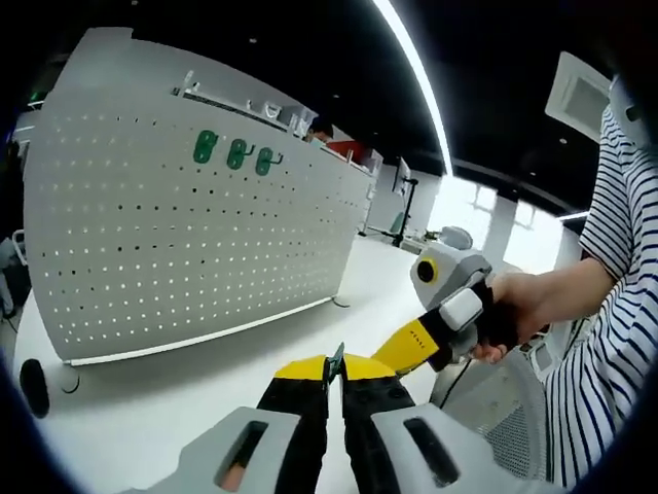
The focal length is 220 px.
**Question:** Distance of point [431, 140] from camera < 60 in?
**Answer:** No

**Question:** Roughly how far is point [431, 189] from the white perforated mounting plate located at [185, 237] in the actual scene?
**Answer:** 220.8 in

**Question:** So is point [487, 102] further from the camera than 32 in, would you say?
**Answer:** Yes

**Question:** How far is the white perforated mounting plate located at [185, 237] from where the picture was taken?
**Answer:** 9.8 in

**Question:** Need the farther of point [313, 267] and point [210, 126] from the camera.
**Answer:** Point [313, 267]

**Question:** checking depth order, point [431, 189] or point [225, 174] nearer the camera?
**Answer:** Point [225, 174]

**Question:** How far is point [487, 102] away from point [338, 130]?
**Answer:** 114.8 in

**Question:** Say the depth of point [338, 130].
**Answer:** 153.7 in

